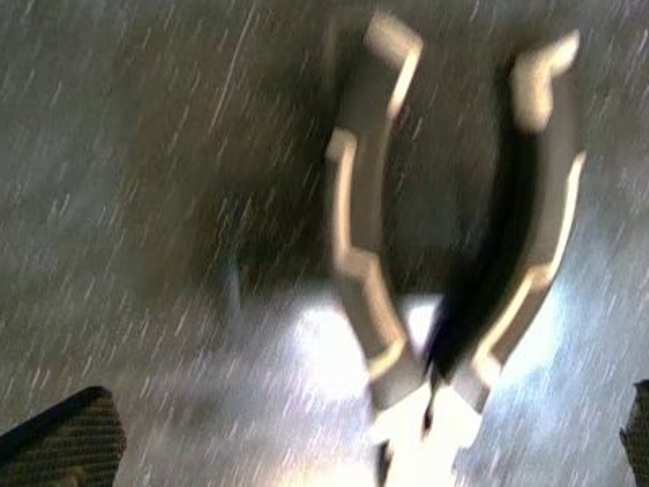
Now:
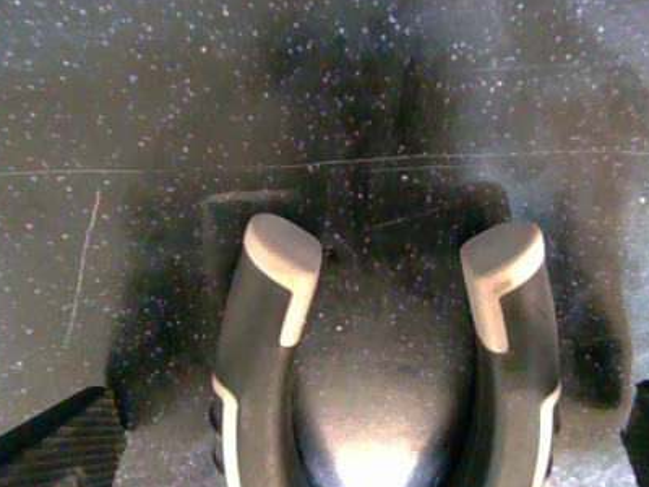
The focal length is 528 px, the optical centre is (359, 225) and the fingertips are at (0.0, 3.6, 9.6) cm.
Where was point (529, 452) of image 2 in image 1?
[561, 200]
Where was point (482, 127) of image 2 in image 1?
out of view
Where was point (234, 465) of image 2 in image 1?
[348, 195]
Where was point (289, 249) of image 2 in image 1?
[402, 33]
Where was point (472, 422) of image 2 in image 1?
[515, 199]
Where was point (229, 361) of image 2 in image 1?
[352, 111]
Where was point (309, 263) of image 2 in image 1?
[413, 48]
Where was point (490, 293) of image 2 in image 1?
[539, 76]
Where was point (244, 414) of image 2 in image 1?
[361, 151]
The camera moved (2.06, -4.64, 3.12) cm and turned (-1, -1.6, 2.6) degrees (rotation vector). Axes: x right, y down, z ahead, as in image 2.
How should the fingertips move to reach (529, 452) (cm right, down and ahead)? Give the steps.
In image 1: (561, 200)
Lens distortion: small
Corrected for the turn = (561, 200) rotated by (1, 1.6, -2.6) degrees = (577, 181)
Disparity in y = 181 - 452 = -271 px
Pixels from centre = 181 - 225 = -44 px
Depth = (focal length * move down - pixels from centre * move ahead) / disparity = (528 * (-4.64) - (-44) * 3.12) / (-271) = (-2449.92 - (-137.28)) / (-271) = -2312.64 / (-271) = 8.5 cm
Right of the camera = (x - centre x) * depth / focal length = (529 - 359) * 8.5 / 528 = 2.7 cm
Down from the camera = (y - centre y) * depth / focal length = (452 - 225) * 8.5 / 528 = 3.7 cm
Offset = (right, down, depth) - fingertips = (2.7, 3.7, 8.5) - (0.0, 3.6, 9.6) = (2.7, 0.1, -1.1) cm
Between the fingers? maybe
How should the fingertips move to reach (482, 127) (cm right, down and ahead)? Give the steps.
In image 1: out of view, so can't triangulate
Depth by eye ~ 8.5 cm
Right of the camera = (x - centre x) * depth / focal length = (482 - 359) * 8.5 / 528 = 2.0 cm
Down from the camera = (y - centre y) * depth / focal length = (127 - 225) * 8.5 / 528 = -1.6 cm
Offset = (right, down, depth) - fingertips = (2.0, -1.6, 8.5) - (0.0, 3.6, 9.6) = (2.0, -5.2, -1.1) cm
Between the fingers? no
